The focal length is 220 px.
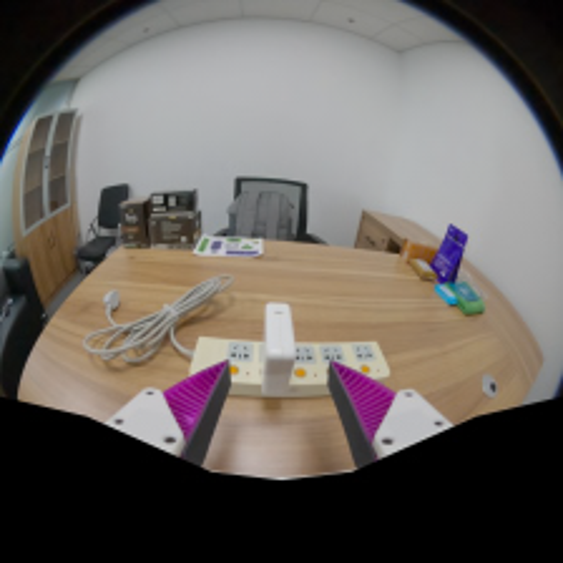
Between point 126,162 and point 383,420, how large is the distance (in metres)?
2.098

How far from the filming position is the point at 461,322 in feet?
1.377

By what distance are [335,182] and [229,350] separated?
5.539 ft

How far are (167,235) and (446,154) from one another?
166.0cm

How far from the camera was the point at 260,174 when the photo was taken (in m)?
1.533

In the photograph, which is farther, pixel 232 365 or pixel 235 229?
pixel 235 229

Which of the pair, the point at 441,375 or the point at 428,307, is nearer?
the point at 441,375

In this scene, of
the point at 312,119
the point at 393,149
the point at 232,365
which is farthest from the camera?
the point at 393,149

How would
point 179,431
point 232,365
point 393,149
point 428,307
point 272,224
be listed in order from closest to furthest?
1. point 179,431
2. point 232,365
3. point 428,307
4. point 272,224
5. point 393,149

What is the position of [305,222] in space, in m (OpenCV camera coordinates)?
(0.130, -0.323, 1.188)

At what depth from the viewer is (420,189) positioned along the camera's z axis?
51.81 inches

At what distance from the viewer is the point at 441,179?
1.080 metres

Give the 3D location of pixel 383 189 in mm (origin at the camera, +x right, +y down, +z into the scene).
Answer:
(895, -803, 1677)

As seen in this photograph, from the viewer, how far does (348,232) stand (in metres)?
1.856

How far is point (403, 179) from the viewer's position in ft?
4.916

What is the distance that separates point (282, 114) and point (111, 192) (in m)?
1.544

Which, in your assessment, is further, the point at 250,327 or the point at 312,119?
the point at 312,119

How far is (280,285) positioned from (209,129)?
1.497 meters

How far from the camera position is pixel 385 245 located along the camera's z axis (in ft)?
3.631

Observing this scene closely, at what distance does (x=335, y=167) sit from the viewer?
1.554 metres

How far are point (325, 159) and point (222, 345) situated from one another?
1.666 metres

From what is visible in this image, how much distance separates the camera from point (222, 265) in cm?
53.2

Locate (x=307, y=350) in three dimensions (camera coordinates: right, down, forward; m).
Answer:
(0.035, 0.095, 0.288)
